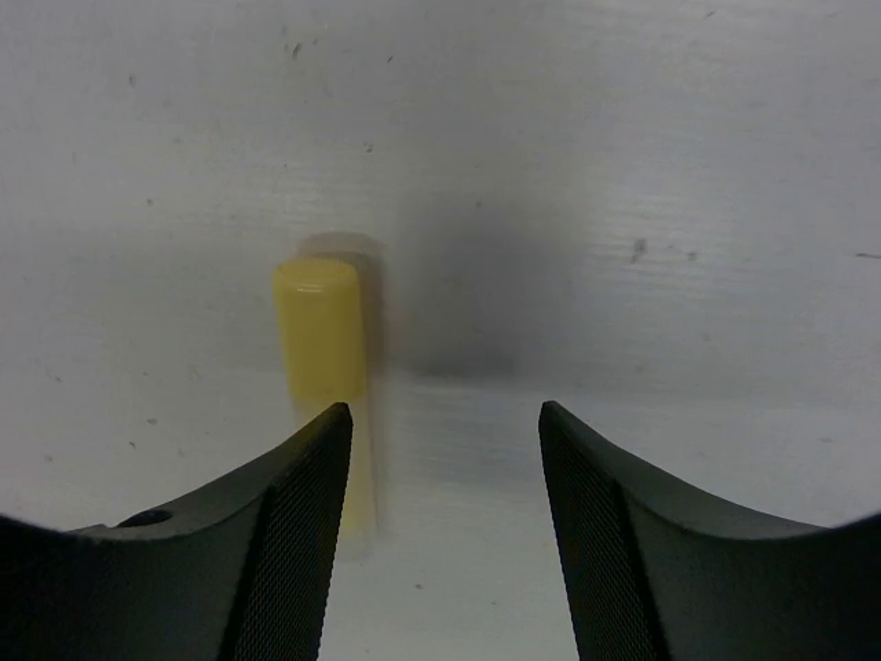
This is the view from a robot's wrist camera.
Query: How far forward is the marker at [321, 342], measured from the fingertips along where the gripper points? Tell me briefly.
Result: 14 millimeters.
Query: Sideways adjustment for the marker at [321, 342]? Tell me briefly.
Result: Probably 35 millimeters left.
